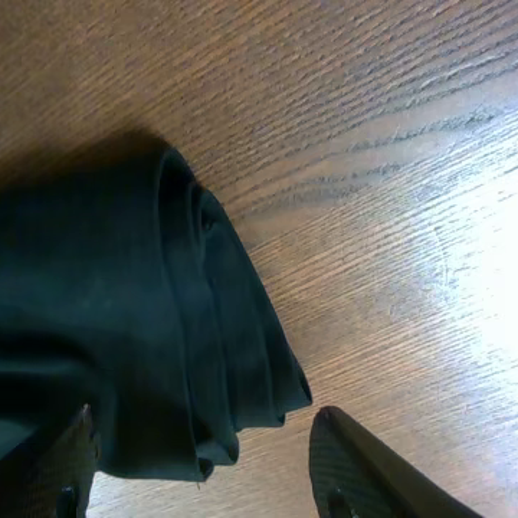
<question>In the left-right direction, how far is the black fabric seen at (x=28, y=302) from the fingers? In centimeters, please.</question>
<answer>6.7 centimeters left</answer>
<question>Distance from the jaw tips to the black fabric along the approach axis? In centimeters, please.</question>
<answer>8.4 centimeters</answer>
